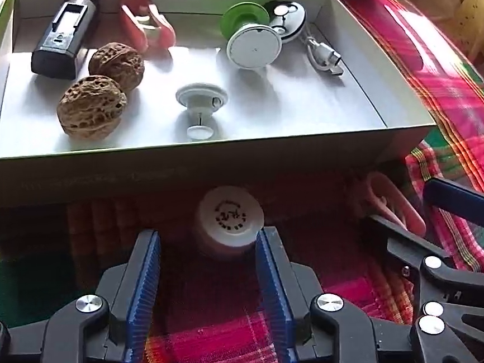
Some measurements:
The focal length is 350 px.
Q1. Facing the camera, which way do I nudge the white peg so it gets nearer the pink-and-white clip, my left or right?
A) right
B) left
A1. B

Q2. If the photo is rotated 90 degrees clockwise, which ends up farther right: the small white round cap at 228,219 or the white peg?
A) the white peg
B) the small white round cap
A2. A

Q3. Which side edge of the image is the pink-and-white clip not nearer to than the small white round cap at 228,219, left or right?
A) left
B) right
A3. A

Q4. If the photo is cropped starting at the upper edge, would the white peg be removed before the small white round cap at 228,219?
A) no
B) yes
A4. B

Q5. A crop window starts centred on the image; to move it farther from the shallow cardboard box at 117,180, should it slide left or right?
A) right
B) left
A5. A

